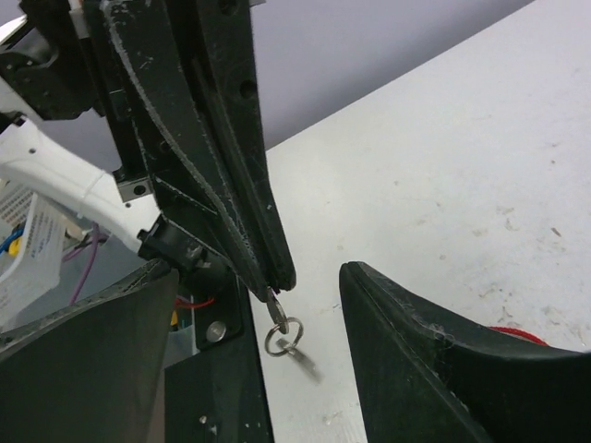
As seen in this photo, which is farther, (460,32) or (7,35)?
(460,32)

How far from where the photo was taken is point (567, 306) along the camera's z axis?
378mm

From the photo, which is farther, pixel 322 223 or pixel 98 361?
pixel 322 223

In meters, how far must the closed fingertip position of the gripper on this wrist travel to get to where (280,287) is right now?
0.02

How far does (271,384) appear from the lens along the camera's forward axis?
0.45 meters

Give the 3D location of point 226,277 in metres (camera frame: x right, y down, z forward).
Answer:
(-0.097, 0.079, 0.560)

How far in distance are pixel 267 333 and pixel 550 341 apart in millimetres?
290

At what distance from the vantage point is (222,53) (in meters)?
0.15

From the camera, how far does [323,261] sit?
0.53 m

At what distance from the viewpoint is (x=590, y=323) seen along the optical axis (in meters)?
0.36

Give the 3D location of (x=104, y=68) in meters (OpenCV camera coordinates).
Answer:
(-0.077, -0.062, 0.156)

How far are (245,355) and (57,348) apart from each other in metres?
0.44

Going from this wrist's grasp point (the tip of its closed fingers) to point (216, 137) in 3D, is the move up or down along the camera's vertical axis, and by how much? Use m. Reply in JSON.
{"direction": "up", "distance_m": 0.051}

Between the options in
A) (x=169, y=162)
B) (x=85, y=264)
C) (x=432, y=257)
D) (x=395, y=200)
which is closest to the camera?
(x=169, y=162)

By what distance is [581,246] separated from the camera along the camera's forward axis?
0.41 metres

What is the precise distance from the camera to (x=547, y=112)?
52.5 centimetres

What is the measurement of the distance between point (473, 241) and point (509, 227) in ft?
0.13

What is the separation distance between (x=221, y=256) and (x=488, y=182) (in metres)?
0.42

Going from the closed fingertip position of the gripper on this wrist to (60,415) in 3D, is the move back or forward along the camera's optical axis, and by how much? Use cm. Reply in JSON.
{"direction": "back", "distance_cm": 8.5}

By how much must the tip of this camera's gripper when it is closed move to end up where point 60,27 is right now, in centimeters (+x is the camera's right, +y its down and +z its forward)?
(-12.5, -13.4, 7.7)

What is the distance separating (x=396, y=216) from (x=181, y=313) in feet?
1.07

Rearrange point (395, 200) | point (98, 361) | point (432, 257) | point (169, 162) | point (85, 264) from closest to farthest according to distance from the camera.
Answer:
point (98, 361) → point (169, 162) → point (432, 257) → point (395, 200) → point (85, 264)

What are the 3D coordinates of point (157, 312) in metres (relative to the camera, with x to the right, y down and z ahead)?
(-0.043, 0.028, 0.122)

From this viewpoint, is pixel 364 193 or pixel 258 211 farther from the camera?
pixel 364 193

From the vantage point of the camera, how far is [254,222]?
6.21 inches

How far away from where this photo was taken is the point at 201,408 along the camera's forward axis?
46.4 cm

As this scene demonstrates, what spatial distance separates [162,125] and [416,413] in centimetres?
12.2
